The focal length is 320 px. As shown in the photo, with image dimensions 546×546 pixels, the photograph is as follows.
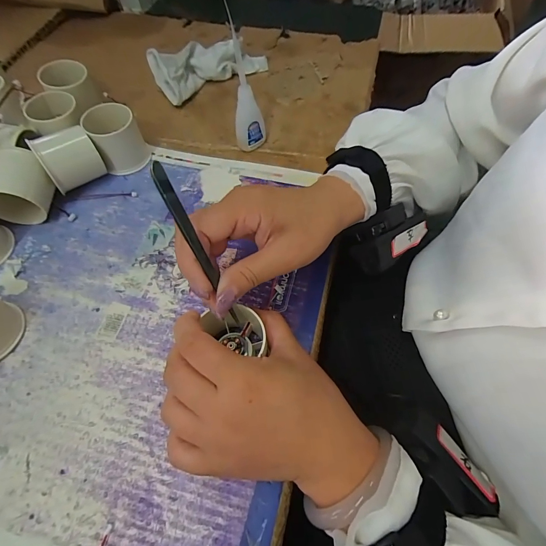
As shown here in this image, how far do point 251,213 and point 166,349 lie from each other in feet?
0.452

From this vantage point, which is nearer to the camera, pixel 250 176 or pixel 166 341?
pixel 166 341

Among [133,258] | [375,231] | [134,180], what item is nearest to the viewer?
[375,231]

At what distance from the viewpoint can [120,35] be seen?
50.5 cm

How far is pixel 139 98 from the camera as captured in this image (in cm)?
42.2

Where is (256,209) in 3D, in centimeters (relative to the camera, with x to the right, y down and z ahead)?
(-1.0, -3.9, 19.7)

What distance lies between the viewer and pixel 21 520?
20.3cm

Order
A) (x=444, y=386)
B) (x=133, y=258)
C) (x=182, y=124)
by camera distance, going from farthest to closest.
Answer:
(x=182, y=124) → (x=133, y=258) → (x=444, y=386)

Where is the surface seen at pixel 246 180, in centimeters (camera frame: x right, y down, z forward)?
(-2.9, -10.0, 34.8)

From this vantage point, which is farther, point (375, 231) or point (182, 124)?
point (182, 124)

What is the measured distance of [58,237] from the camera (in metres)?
0.312

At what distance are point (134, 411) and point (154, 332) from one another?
0.061m

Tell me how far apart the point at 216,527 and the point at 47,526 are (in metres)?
0.107

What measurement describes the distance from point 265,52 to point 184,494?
544 mm

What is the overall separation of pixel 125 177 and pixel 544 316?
0.378 metres

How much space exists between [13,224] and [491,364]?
416 millimetres

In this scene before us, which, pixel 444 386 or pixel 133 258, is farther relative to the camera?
pixel 133 258

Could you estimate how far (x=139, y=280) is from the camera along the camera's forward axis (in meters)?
0.288

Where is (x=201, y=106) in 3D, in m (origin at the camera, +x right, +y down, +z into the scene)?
(-0.094, -0.220, 0.423)

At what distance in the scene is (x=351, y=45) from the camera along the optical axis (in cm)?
48.1

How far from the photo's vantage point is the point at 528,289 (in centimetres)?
18.0

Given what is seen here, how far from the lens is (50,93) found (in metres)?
0.343

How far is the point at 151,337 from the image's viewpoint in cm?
26.4
